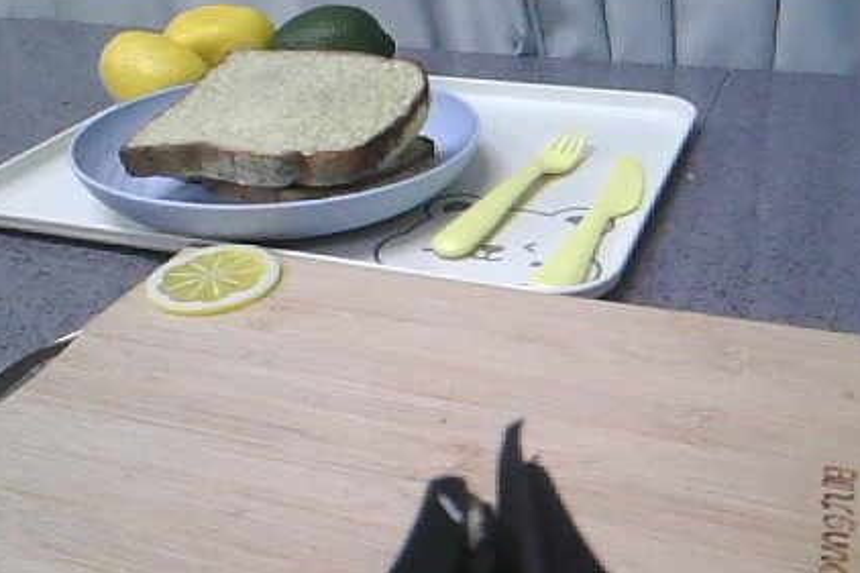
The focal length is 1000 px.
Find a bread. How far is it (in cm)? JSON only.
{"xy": [278, 119], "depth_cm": 50.3}
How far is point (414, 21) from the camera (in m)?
0.801
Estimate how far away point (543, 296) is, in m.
0.428
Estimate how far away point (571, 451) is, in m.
0.340
